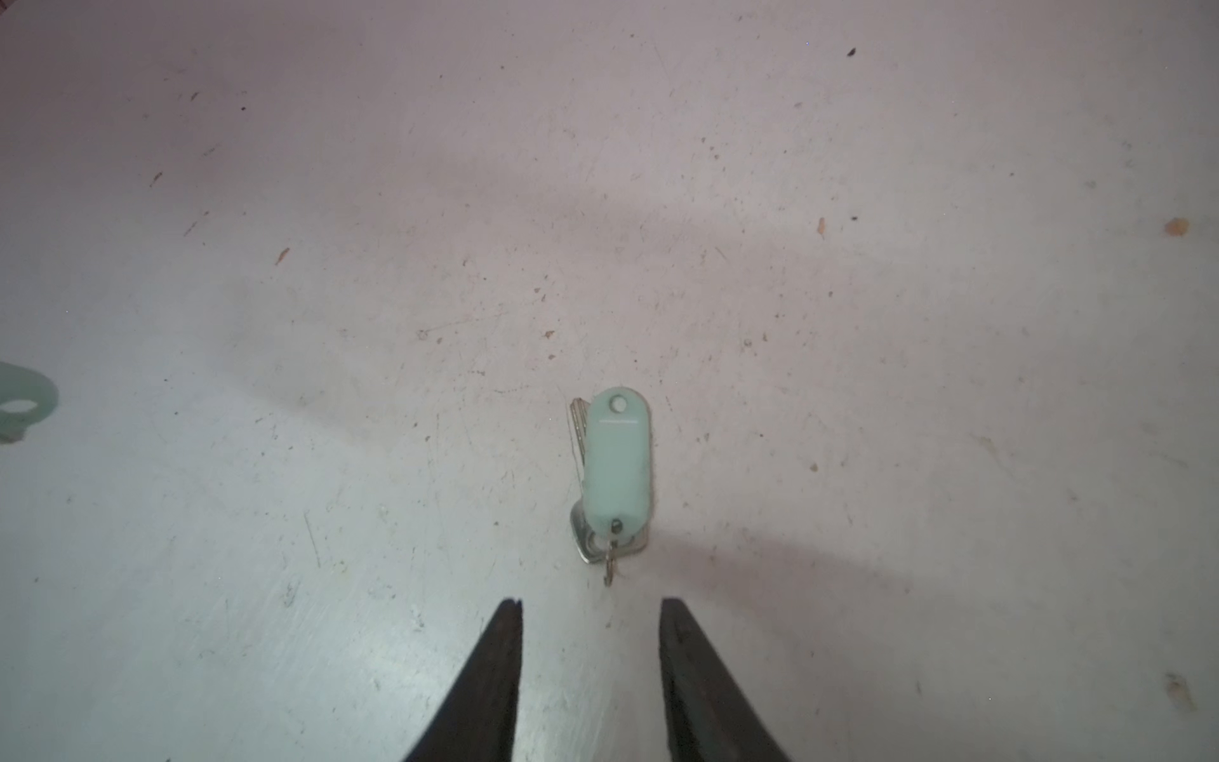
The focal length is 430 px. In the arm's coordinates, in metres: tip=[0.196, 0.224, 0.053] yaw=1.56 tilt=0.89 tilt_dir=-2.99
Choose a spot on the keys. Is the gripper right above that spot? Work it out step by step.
Keys: pixel (620, 461)
Where the gripper would land: (607, 609)
Gap right in the picture ≈ 0.006 m
Gap up in the picture ≈ 0.042 m
Picture right, in the arm's axes = (cos(yaw), sin(yaw)) = (cos(1.56), sin(1.56)) = (0.011, 1.000)
Picture up, in the arm's axes = (-sin(yaw), cos(yaw)) = (-1.000, 0.011)
Move = gap right · picture right + gap up · picture up = 0.006 · (0.011, 1.000) + 0.042 · (-1.000, 0.011) = (-0.042, 0.006) m
Target = tip + move = (0.196, 0.224) + (-0.042, 0.006) = (0.154, 0.230) m
Length of the move = √((-0.042)² + 0.006²) = 0.042 m
Lined up (within 0.02 m)? 0.042 ≥ 0.02, so no
